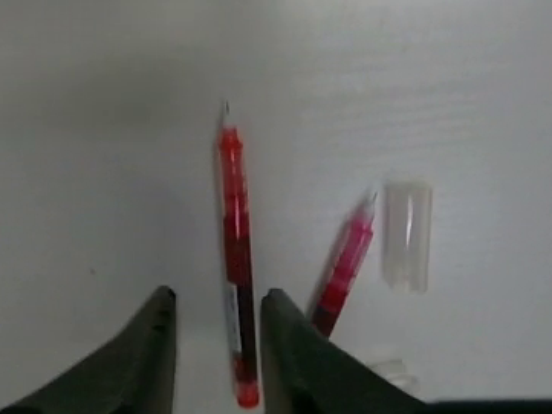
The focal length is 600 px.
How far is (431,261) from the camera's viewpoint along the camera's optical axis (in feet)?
0.747

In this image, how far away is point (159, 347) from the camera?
0.103 meters

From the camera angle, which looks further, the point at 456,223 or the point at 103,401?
the point at 456,223

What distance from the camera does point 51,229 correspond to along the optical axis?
20.9cm

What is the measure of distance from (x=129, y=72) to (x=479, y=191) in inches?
5.03

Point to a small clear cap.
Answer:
[405,236]

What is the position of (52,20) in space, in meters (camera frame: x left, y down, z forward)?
(0.070, -0.058, 0.182)

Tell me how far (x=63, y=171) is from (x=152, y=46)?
0.174 feet

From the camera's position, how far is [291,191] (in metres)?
0.212

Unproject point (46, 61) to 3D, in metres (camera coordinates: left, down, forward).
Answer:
(0.074, -0.047, 0.187)

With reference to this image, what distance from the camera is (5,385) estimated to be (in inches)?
9.18

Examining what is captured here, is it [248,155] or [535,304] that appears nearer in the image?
[248,155]

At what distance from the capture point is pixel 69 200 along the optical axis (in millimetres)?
206

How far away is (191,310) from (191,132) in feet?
0.230

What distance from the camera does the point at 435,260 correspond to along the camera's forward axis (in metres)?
0.227

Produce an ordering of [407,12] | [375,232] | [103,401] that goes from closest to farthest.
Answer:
[103,401]
[407,12]
[375,232]

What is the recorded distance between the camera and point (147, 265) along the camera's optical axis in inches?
8.58

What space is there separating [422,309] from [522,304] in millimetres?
39
